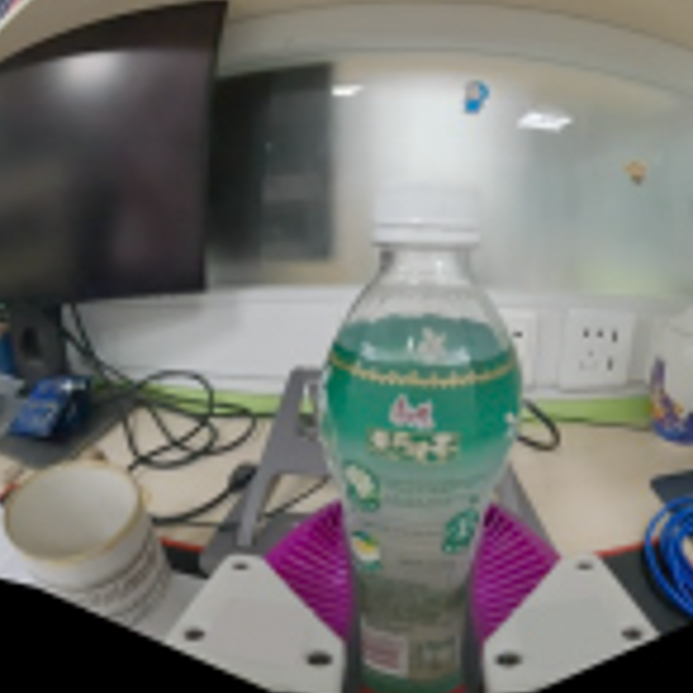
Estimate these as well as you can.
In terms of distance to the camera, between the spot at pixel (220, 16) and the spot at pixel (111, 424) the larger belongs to the spot at pixel (111, 424).
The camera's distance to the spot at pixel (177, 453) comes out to 0.39 meters.
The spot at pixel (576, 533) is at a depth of 0.25 meters.
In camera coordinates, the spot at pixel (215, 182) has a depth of 0.44 meters.
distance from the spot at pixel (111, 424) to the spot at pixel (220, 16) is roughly 0.46 meters
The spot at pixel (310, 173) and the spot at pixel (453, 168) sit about 0.15 meters from each other.
